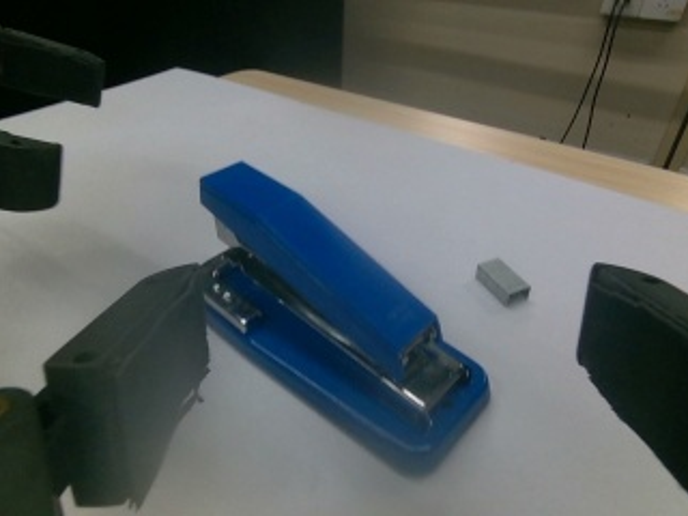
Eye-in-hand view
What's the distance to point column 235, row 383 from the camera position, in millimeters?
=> around 182 millimeters
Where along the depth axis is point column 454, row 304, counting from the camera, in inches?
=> around 8.4 inches
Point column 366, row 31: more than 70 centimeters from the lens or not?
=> yes
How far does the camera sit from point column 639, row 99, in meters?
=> around 1.177 meters
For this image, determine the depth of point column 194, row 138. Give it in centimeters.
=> around 36.9 centimeters
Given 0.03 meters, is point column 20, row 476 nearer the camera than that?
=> no
